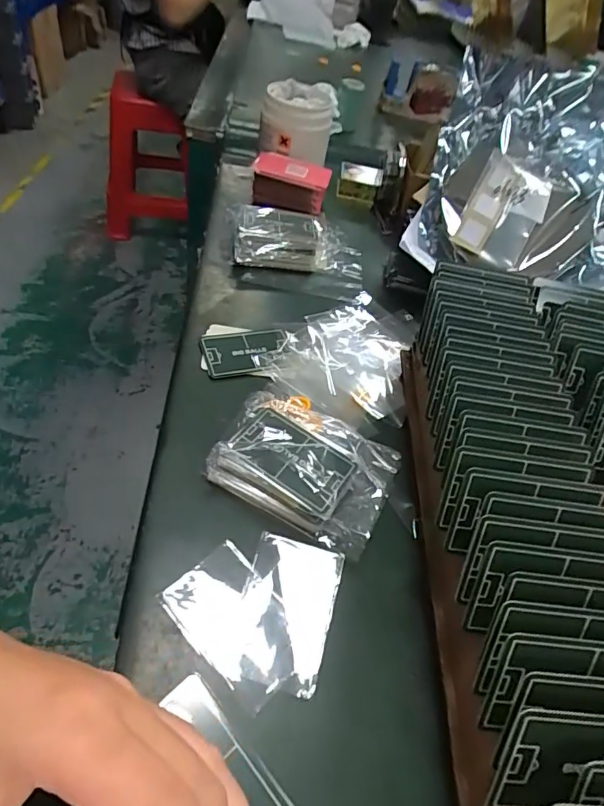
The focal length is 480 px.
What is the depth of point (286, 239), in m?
0.534
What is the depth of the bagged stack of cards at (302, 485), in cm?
35.6
